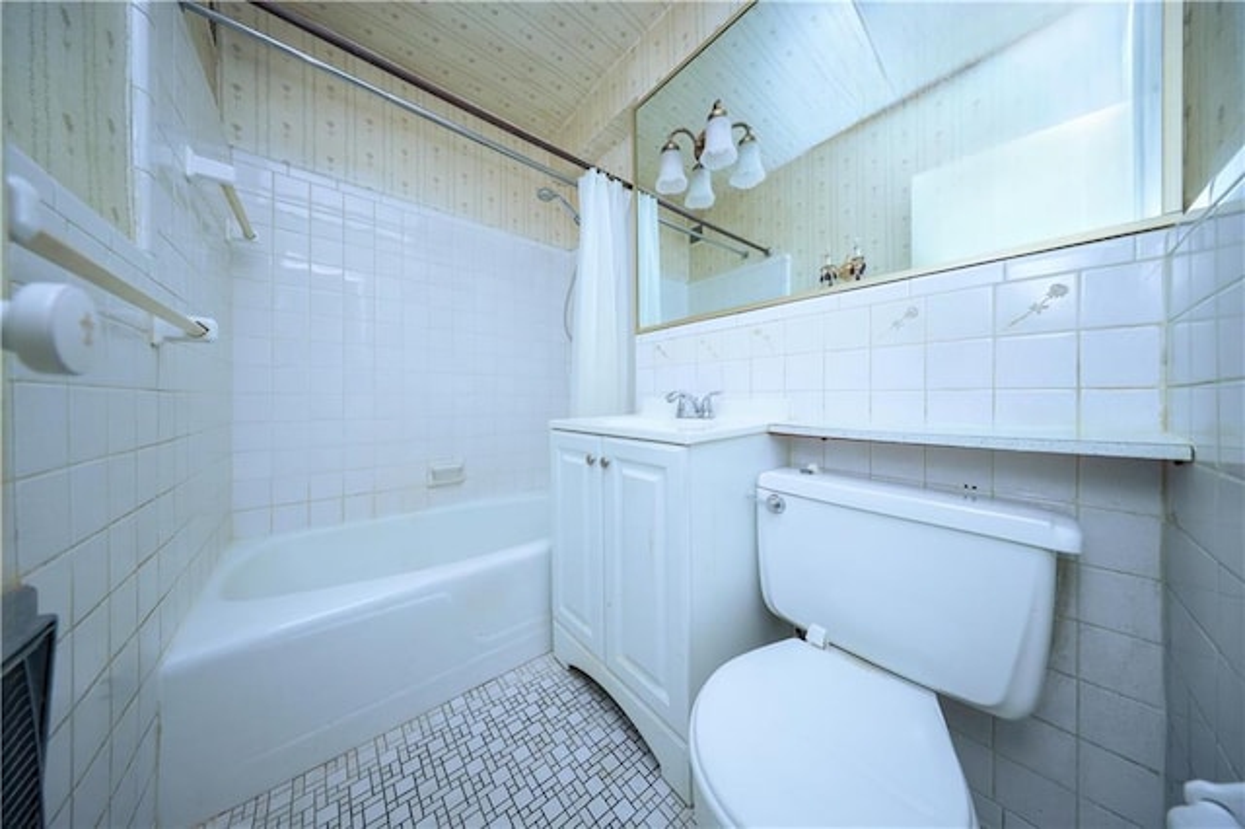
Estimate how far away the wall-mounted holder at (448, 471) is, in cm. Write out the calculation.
Edges: (427, 474), (465, 474)
True span: about 18.3 cm
Span in the image = 465 - 427 = 38 px
Focal length: about 390 px
Distance = focal length * true span / span in the image = 390 * 18.3 / 38 = 187.8 cm
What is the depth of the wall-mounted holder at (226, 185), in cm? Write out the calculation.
Edges: (184, 156), (257, 236)
True span: about 27.6 cm
Span in the image = sqrt((257 - 184)^2 + (236 - 156)^2) = 108 px
Distance = focal length * true span / span in the image = 390 * 27.6 / 108 = 99.7 cm
